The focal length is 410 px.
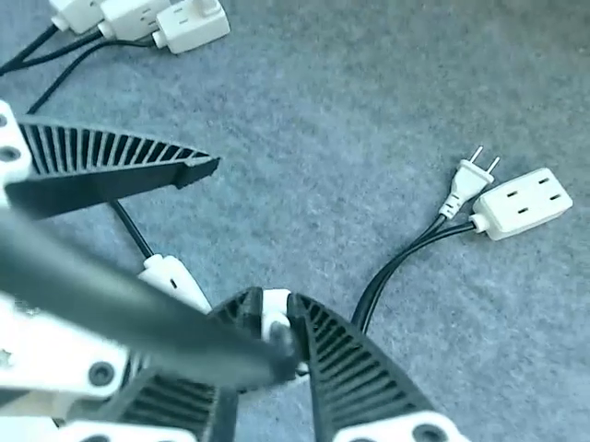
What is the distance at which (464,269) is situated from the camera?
256 millimetres

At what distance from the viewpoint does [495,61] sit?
0.30m

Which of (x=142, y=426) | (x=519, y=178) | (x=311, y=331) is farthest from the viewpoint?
(x=519, y=178)

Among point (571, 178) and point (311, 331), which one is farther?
point (571, 178)

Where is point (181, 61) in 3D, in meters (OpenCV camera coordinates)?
(-0.092, -0.117, 0.305)

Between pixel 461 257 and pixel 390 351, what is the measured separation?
0.239ft

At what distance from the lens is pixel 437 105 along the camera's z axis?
288mm

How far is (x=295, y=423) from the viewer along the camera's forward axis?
0.24 metres

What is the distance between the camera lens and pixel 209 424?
0.257 feet

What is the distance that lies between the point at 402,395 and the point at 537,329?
20.0 cm

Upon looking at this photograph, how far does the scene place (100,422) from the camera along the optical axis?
73mm

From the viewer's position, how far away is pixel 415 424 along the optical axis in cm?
7.6

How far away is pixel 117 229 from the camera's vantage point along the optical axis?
0.891 feet

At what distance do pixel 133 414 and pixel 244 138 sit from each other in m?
0.23

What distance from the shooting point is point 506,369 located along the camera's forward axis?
240 mm

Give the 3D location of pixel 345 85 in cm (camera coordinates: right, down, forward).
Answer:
(2.7, -9.7, 29.5)

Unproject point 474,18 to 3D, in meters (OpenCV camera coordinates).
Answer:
(0.123, -0.149, 0.307)

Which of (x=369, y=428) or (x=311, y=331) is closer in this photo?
(x=369, y=428)

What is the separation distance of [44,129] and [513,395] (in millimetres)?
264

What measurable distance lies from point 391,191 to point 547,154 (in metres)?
0.11

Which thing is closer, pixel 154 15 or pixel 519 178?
pixel 519 178

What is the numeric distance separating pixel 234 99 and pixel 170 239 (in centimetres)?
10.8

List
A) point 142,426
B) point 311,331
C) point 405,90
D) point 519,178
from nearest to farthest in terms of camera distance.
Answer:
point 142,426 < point 311,331 < point 519,178 < point 405,90
